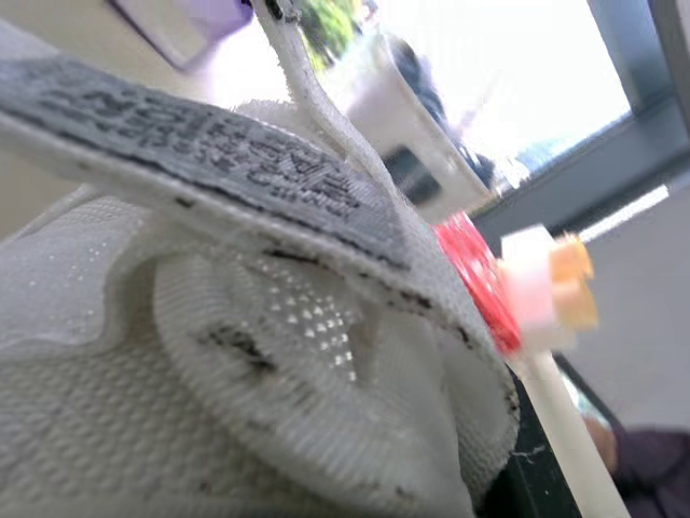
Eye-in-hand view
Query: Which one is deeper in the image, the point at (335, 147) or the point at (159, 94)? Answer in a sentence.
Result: The point at (335, 147) is further.
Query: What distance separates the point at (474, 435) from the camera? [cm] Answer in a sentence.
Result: It's roughly 6.1 centimeters from the lens.
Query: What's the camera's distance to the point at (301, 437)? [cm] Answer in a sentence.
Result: I'd say 5.1 centimeters.
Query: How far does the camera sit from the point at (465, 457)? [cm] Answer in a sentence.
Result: I'd say 6.1 centimeters.
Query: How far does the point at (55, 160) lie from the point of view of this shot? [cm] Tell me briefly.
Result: 4.2 centimeters.
